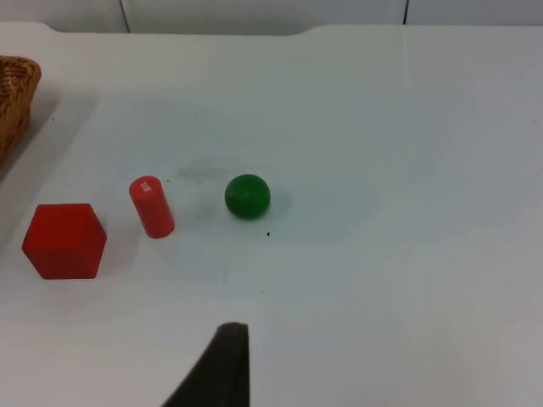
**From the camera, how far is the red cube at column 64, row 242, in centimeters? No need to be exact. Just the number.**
44

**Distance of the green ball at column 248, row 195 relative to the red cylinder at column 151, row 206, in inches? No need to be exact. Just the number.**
4

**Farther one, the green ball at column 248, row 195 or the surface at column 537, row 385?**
green ball at column 248, row 195

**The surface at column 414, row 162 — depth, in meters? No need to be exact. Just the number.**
0.56

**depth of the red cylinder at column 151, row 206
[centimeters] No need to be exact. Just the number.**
47

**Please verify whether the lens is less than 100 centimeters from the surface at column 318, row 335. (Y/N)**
Y.

